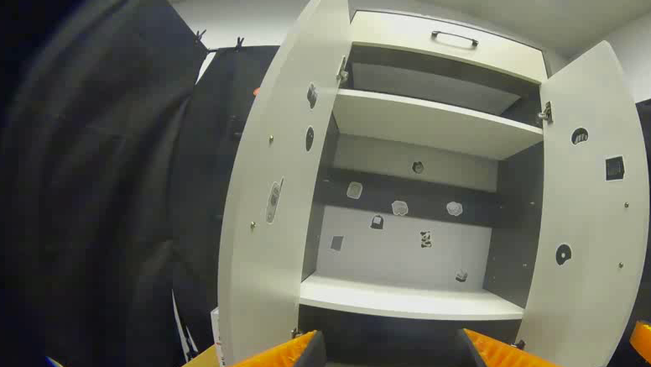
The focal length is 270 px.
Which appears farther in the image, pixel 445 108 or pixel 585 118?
pixel 445 108

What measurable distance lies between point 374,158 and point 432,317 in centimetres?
52.3

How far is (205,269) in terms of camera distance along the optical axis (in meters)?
0.93

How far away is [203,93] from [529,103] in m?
1.27

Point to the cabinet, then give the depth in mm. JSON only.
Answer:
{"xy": [411, 151], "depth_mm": 767}

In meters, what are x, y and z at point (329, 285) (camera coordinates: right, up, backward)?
(0.000, -0.266, -0.582)

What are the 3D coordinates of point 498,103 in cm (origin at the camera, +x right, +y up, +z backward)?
(50.5, 29.3, -65.9)

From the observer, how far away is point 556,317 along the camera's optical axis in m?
0.28

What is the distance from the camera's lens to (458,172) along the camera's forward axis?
0.73 m

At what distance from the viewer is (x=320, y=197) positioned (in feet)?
2.20

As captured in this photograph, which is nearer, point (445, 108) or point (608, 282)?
point (608, 282)

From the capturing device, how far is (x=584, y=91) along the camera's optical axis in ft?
1.00

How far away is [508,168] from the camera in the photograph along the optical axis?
64.0 cm

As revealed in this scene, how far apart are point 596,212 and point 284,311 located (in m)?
0.53

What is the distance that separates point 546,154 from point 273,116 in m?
0.55

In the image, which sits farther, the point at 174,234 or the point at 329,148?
the point at 174,234

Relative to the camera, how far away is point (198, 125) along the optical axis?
3.447ft

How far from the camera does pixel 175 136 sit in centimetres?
98.9
